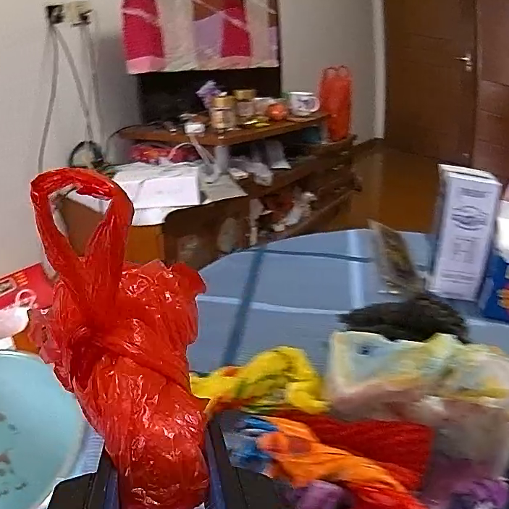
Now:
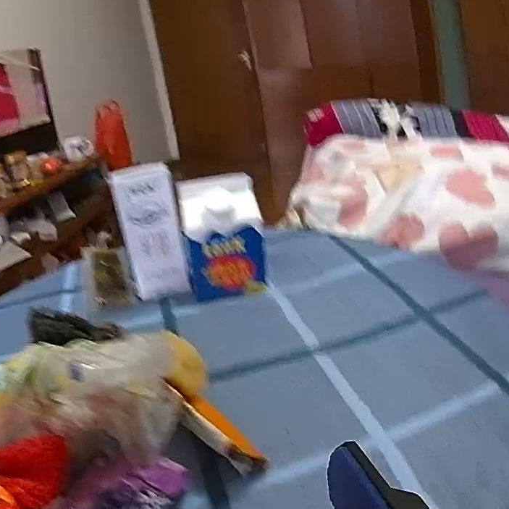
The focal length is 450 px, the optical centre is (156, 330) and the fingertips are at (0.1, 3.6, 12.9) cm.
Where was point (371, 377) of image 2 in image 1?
out of view
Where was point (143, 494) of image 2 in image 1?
[481, 503]
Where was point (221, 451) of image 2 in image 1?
out of view
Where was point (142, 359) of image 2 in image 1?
out of view
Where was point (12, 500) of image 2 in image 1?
[403, 490]
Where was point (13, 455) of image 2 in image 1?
[377, 434]
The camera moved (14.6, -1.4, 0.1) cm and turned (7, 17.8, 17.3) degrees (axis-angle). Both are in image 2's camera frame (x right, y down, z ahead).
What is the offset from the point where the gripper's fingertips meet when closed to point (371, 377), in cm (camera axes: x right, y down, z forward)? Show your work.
In image 1: out of view, so can't triangulate
Estimated depth: about 29.1 cm
Right of the camera: about 15.2 cm
Down from the camera: about 3.4 cm
Offset = (right, down, depth) - fingertips = (15.2, 3.4, 29.1) - (0.1, 3.6, 12.9) = (15.1, -0.2, 16.2) cm
Between the fingers? no
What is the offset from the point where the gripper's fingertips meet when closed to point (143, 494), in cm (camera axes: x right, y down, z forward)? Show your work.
In image 1: (481, 503)
Lens distortion: too large to triangulate
Estimated depth: about 22.3 cm
Right of the camera: about -0.7 cm
Down from the camera: about 8.6 cm
Offset = (right, down, depth) - fingertips = (-0.7, 8.6, 22.3) - (0.1, 3.6, 12.9) = (-0.8, 5.0, 9.4) cm
Between the fingers? no
